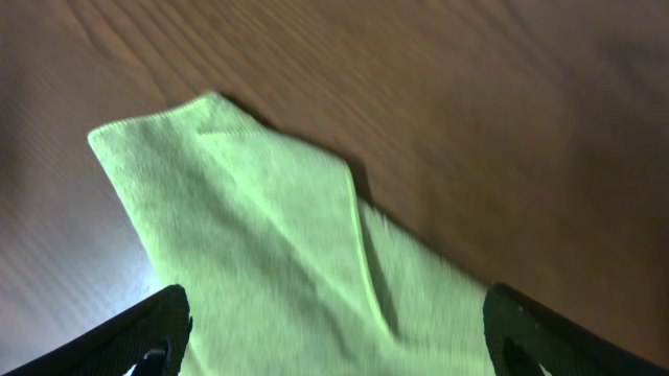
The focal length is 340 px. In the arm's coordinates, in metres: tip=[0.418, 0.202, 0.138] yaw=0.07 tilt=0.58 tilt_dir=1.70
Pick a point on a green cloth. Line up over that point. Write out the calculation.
Green cloth: pixel (324, 297)
Where the gripper would land: (341, 267)
Gap right in the picture ≈ -0.012 m
Gap up in the picture ≈ -0.021 m
Picture right, in the arm's axes = (cos(yaw), sin(yaw)) = (cos(0.07), sin(0.07)) = (0.998, 0.070)
Picture up, in the arm's axes = (-sin(yaw), cos(yaw)) = (-0.070, 0.998)
Move = gap right · picture right + gap up · picture up = -0.012 · (0.998, 0.070) + (-0.021) · (-0.070, 0.998) = (-0.011, -0.022) m
Goal = tip + move = (0.418, 0.202) + (-0.011, -0.022) = (0.407, 0.180) m
Distance to move = √((-0.011)² + (-0.022)²) = 0.025 m
Already lined up (within 0.02 m)? 0.025 ≥ 0.02, so no
